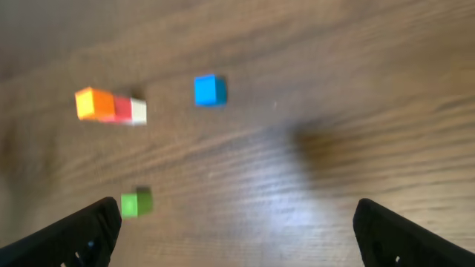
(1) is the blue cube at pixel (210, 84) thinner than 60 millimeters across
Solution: yes
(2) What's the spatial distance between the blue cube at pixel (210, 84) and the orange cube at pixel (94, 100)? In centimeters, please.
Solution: 12.7 centimeters
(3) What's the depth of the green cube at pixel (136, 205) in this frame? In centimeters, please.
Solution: 29.6 centimeters
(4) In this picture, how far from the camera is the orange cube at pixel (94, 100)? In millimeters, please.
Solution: 263 millimeters
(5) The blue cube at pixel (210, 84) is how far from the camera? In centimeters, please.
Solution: 26.7 centimeters
